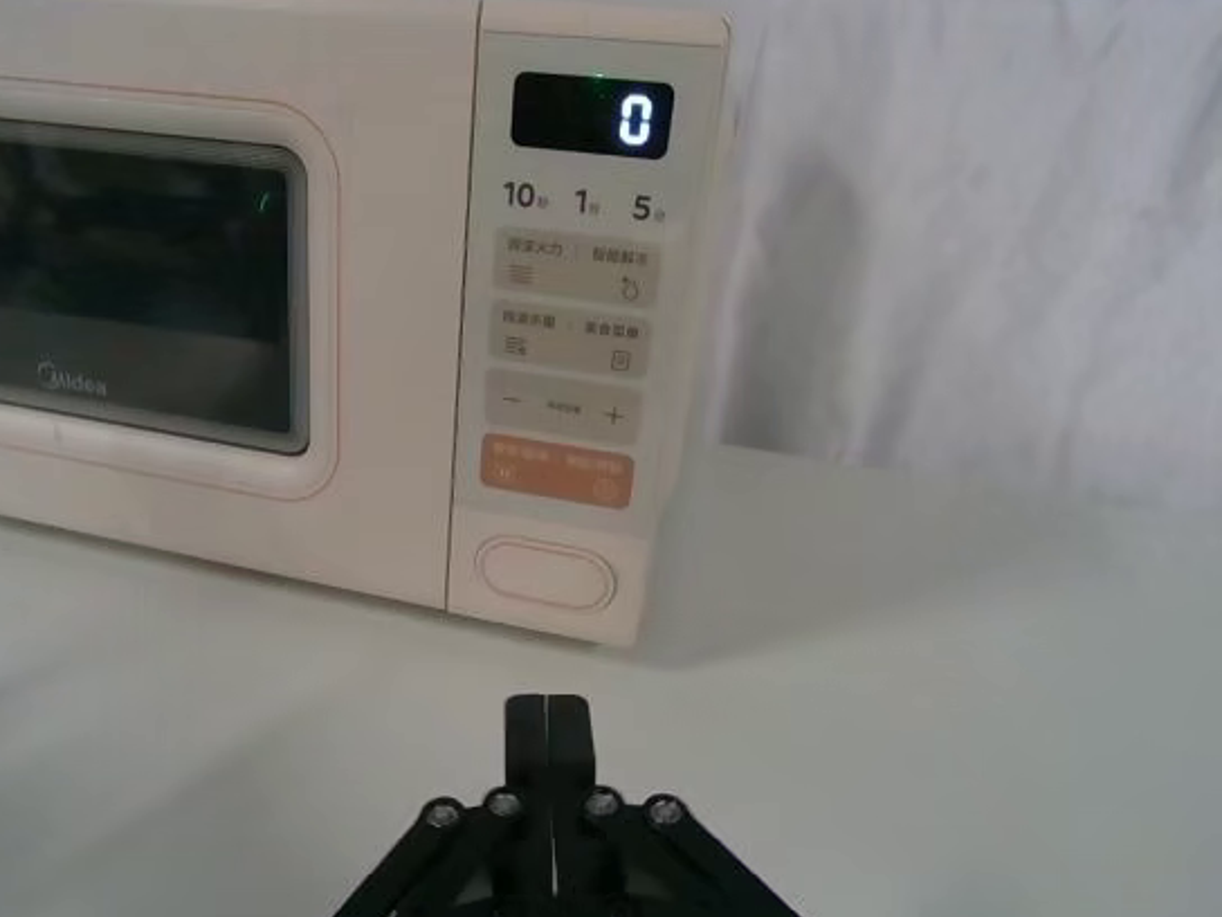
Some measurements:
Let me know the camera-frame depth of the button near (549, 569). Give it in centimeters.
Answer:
approximately 35.6 centimeters
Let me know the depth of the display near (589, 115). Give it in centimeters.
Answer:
approximately 29.0 centimeters
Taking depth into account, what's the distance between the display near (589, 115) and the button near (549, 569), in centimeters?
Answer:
approximately 17.4 centimeters
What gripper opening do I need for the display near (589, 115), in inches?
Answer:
approximately 0.9 inches
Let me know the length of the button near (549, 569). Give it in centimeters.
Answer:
approximately 5.6 centimeters
